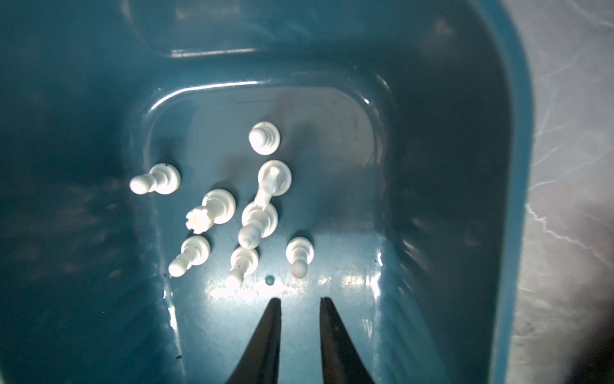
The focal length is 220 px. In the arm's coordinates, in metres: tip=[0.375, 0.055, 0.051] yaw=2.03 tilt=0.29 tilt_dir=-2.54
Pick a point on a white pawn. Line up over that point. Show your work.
White pawn: pixel (163, 179)
Spot straight below the gripper: (299, 270)
Error right in the picture ≈ -0.071 m
Error up in the picture ≈ 0.050 m
Picture right, in the arm's axes = (cos(yaw), sin(yaw)) = (cos(2.03), sin(2.03)) = (-0.443, 0.896)
Picture up, in the arm's axes = (-sin(yaw), cos(yaw)) = (-0.896, -0.443)
Move = error right * picture right + error up * picture up = -0.071 * (-0.443, 0.896) + 0.050 * (-0.896, -0.443) = (-0.013, -0.086) m
Goal = tip + move = (0.375, 0.055) + (-0.013, -0.086) = (0.362, -0.031) m
Length of the move = sqrt((-0.013)^2 + (-0.086)^2) = 0.087 m
Lined up already (within 0.02 m)? 0.087 >= 0.02, so no
